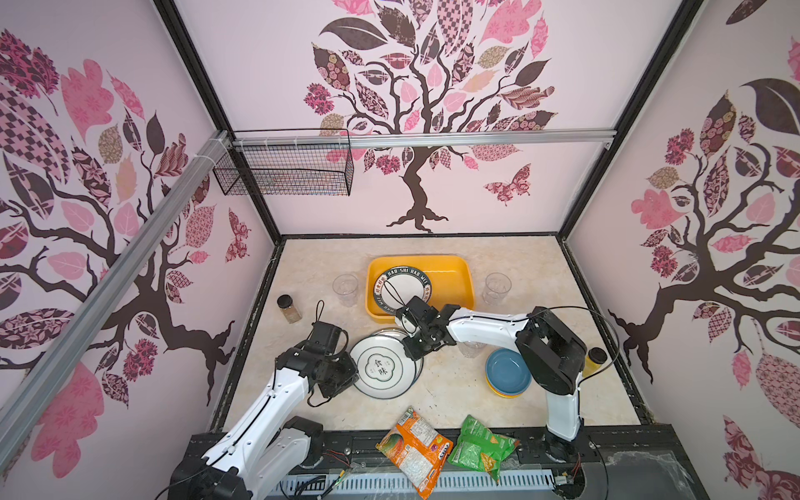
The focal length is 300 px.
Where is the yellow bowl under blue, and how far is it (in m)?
(506, 396), 0.797 m
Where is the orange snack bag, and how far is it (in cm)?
(416, 450), 73.5 cm
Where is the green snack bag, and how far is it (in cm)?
(478, 448), 71.4 cm
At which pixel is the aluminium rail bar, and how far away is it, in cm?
(87, 332), 50.1 cm
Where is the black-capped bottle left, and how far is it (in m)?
(291, 313), 0.945 m
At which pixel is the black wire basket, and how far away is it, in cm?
(311, 170), 80.9 cm
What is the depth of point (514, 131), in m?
0.950
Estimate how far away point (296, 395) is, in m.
0.540
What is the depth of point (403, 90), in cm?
85.2
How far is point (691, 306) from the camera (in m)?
0.715
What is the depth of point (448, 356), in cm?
92.2
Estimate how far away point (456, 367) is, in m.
0.892
